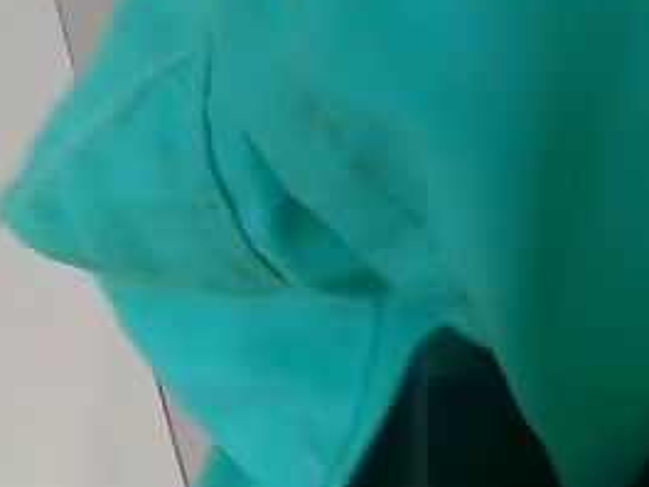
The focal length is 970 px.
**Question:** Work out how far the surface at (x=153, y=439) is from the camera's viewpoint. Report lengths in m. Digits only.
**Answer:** 0.28

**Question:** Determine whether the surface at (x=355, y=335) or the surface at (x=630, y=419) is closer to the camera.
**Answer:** surface at (x=630, y=419)

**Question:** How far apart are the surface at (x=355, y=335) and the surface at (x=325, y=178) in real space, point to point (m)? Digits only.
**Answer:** 0.04

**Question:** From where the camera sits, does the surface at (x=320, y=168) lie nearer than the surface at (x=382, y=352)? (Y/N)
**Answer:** Y

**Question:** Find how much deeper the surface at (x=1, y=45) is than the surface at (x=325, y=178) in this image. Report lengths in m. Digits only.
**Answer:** 0.27

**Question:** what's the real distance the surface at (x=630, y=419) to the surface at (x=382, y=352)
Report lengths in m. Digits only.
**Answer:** 0.04

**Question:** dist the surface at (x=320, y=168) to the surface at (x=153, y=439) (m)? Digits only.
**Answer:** 0.22

